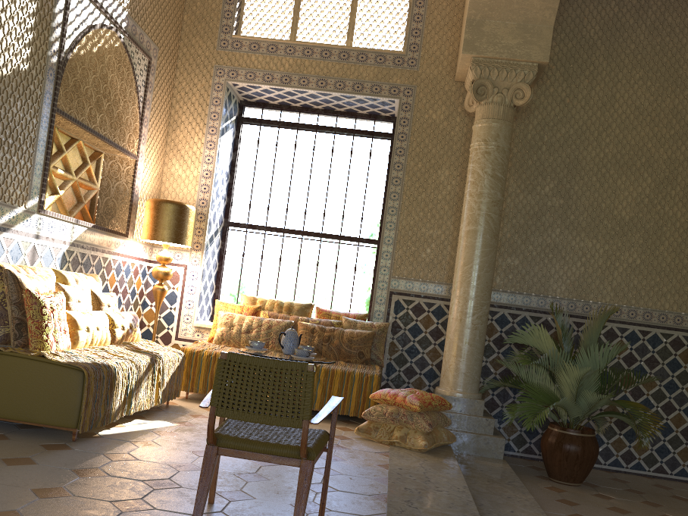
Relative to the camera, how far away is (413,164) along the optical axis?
10729 mm

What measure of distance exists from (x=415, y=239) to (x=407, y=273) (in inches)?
21.3

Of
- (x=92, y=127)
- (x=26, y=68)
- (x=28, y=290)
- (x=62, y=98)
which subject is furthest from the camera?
(x=92, y=127)

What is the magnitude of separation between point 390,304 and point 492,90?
11.5ft

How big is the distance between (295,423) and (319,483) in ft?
6.44

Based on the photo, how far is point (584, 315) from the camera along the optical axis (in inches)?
406

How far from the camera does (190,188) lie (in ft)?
36.0

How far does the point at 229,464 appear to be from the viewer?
6.11m

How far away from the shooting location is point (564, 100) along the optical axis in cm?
1063

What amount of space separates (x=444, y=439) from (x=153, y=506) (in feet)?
15.0

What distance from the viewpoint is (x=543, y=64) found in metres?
9.66

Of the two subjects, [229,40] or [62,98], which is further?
[229,40]

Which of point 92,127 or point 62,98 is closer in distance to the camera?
point 62,98

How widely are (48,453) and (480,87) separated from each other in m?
7.34

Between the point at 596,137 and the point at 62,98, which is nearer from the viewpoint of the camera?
the point at 62,98

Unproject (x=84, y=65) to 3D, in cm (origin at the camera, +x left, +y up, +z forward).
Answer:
(310, 229, 817)

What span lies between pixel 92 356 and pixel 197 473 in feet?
6.35

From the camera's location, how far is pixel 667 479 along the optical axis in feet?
32.8

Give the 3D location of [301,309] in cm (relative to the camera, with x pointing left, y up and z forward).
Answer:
(66, -81, 1043)

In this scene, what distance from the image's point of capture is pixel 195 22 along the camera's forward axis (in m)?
11.2

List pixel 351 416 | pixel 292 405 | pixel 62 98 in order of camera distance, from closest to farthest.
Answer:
pixel 292 405 → pixel 62 98 → pixel 351 416

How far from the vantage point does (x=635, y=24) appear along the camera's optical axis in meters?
10.7

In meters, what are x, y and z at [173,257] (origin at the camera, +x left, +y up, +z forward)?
(2.77, 0.01, 10.89)
